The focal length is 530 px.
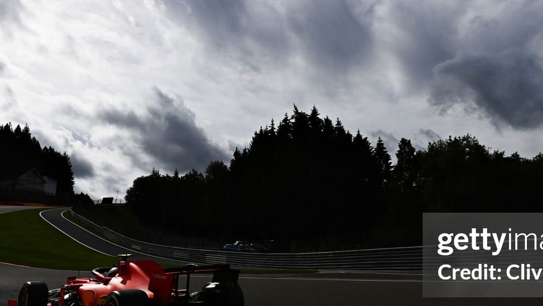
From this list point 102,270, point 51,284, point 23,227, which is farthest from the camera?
point 23,227

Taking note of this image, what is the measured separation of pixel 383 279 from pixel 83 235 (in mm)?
39305

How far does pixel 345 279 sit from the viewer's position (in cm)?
1723

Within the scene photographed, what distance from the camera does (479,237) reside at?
24.3 m

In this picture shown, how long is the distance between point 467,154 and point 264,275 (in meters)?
60.8

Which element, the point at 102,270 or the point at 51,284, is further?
the point at 51,284

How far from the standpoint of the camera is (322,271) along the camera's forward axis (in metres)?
26.7

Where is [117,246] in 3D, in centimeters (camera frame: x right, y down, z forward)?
(-1313, 814, 4739)

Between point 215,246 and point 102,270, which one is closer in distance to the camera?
point 102,270

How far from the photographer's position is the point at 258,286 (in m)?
15.2

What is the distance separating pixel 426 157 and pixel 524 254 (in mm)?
59653

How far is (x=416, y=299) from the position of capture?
36.5ft

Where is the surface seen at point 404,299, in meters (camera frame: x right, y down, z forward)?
(2.84, 3.10, 11.19)

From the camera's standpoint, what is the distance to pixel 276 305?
10990 mm

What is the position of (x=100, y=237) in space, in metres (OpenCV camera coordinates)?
(-16.25, 8.15, 52.74)

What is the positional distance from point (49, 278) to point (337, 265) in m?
14.7

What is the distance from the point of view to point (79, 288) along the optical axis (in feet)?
31.4

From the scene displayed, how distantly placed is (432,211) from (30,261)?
2174 inches

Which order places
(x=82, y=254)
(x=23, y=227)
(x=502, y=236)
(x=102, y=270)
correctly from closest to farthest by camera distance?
(x=102, y=270), (x=502, y=236), (x=82, y=254), (x=23, y=227)

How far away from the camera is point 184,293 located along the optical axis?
931cm

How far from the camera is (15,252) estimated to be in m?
31.7

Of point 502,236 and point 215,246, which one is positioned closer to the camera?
point 502,236

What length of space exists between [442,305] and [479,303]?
2.33 ft
